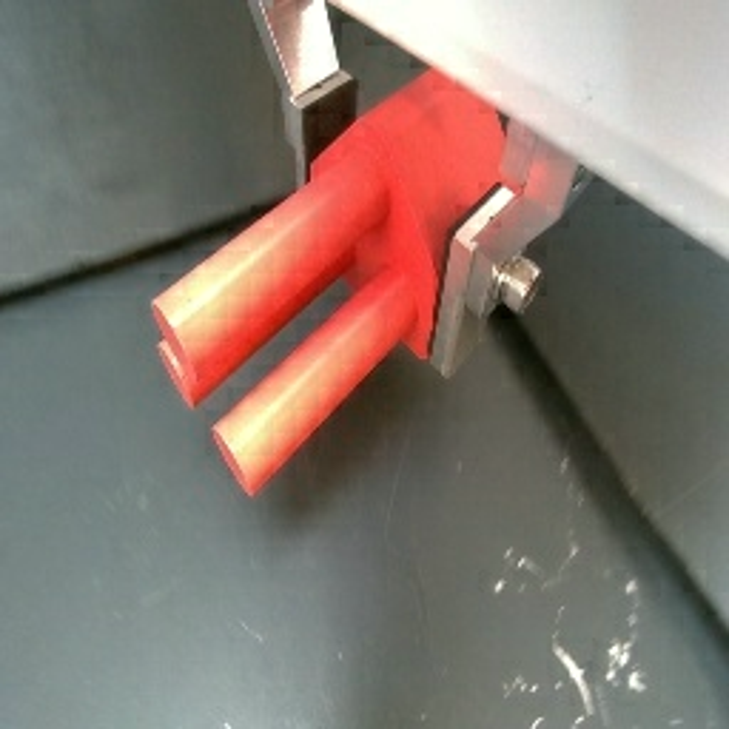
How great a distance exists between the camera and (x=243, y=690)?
11.9 cm

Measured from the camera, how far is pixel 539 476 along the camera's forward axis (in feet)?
0.501

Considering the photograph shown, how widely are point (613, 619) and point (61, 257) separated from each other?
22.2 centimetres

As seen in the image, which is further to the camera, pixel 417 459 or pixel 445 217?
pixel 417 459

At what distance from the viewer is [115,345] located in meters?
0.174

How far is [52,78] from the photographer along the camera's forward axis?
0.563ft

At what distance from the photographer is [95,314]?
18.1 cm

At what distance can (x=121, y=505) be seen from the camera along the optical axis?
0.143 meters

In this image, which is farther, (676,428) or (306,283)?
(676,428)

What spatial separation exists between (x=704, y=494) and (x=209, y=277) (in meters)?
0.145

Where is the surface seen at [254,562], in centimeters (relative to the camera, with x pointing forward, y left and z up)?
(13.6, 3.1, -4.5)

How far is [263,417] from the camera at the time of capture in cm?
10.9

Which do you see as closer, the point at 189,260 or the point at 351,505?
the point at 351,505

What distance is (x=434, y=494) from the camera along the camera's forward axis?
0.488 ft

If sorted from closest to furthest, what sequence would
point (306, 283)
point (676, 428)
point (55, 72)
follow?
1. point (306, 283)
2. point (676, 428)
3. point (55, 72)

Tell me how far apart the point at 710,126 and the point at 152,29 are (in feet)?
0.646

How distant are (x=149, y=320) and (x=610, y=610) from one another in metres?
0.181

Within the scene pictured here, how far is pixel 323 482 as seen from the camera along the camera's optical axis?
0.149m

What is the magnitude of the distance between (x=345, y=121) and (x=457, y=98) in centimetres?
3.9

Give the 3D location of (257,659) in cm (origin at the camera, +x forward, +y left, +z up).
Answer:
(12.3, 2.7, -6.1)

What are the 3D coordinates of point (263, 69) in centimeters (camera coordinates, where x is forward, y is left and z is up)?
(19.6, 4.1, 9.9)

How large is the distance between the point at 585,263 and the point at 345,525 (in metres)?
0.111

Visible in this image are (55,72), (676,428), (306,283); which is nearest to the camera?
(306,283)
